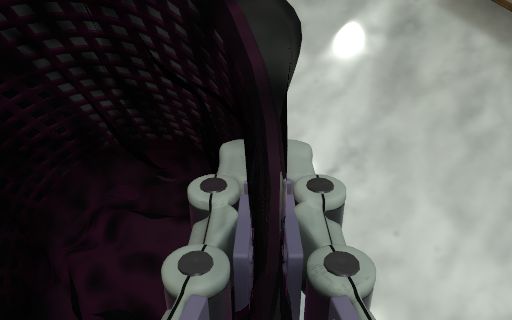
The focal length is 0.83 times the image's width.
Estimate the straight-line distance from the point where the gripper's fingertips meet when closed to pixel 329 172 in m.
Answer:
0.30

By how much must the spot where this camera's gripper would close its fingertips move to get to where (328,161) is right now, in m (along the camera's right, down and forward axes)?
(0.070, -0.009, 0.295)

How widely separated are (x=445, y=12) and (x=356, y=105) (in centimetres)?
15.2

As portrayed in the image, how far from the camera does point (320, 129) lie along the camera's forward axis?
447 mm

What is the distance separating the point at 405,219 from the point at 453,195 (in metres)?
0.05

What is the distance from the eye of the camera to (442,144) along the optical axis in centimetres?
42.8

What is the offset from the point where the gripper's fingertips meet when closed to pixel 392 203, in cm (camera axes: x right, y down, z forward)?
(12.8, 3.1, 27.4)

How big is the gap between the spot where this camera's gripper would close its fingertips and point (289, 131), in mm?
315

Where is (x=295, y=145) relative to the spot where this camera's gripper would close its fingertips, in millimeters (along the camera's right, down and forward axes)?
(10, -16, 3)

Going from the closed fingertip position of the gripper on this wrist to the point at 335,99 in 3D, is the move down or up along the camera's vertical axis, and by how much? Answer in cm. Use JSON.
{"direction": "up", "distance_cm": 7.5}

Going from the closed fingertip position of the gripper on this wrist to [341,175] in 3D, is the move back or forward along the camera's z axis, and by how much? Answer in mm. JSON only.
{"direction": "forward", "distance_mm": 289}

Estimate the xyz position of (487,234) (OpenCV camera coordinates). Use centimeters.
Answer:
(21.3, 6.9, 39.5)

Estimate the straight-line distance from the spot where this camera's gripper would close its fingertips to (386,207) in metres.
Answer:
0.30

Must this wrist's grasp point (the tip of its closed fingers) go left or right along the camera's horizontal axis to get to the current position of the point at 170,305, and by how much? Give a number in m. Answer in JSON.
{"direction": "left", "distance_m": 0.022}

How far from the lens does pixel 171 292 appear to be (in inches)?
3.52

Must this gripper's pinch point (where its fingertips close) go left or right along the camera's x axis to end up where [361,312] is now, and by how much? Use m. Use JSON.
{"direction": "right", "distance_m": 0.017}

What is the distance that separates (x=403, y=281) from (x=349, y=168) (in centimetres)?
11.7

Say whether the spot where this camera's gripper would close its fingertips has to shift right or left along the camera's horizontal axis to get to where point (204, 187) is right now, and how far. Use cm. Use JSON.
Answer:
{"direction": "left", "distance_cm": 1.8}

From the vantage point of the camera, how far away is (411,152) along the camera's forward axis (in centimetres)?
42.8

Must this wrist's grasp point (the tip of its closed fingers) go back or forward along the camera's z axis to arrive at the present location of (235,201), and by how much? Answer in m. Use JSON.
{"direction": "back", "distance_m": 0.020}
